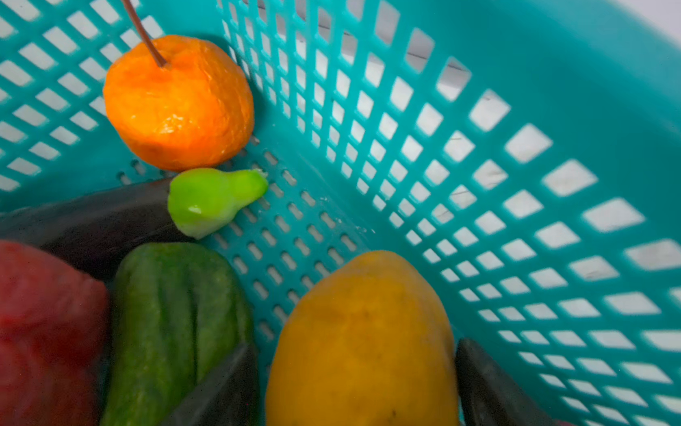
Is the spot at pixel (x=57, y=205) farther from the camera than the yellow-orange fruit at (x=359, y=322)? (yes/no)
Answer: yes
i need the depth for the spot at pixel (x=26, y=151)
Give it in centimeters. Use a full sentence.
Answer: The range from the camera to the spot at pixel (x=26, y=151) is 13.1 centimeters.
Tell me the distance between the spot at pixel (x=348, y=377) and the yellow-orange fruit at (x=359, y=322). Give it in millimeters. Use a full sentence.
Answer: Taking depth into account, the spot at pixel (x=348, y=377) and the yellow-orange fruit at (x=359, y=322) are 12 millimeters apart.
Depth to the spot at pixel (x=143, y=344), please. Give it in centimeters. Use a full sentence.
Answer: Relative to the camera, the spot at pixel (x=143, y=344) sits at a depth of 8.8 centimeters.
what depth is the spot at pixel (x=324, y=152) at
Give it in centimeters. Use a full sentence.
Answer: The estimated depth of the spot at pixel (x=324, y=152) from the camera is 13.1 centimeters.
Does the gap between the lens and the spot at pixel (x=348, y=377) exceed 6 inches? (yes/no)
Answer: no
